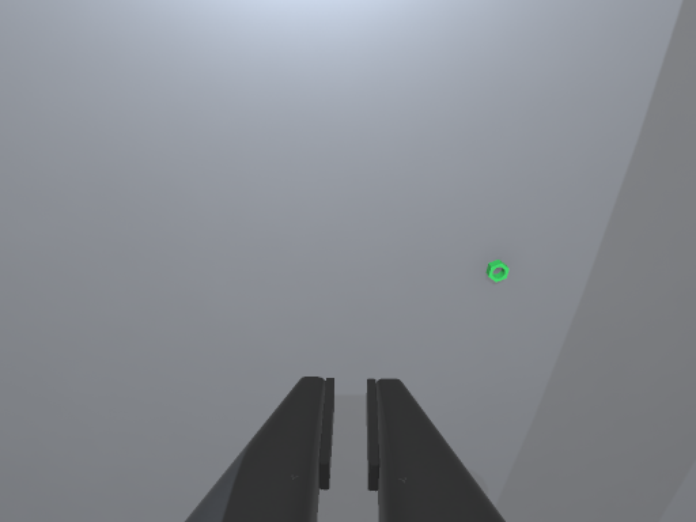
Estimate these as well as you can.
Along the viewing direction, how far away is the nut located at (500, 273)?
Somewhere near 25.5 cm.

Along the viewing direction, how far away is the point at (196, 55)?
Somewhere near 20.6 cm.

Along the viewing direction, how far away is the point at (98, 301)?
Somewhere near 25.7 cm.

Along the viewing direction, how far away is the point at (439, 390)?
Somewhere near 29.0 cm.

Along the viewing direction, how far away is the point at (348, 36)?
Somewhere near 20.5 cm.

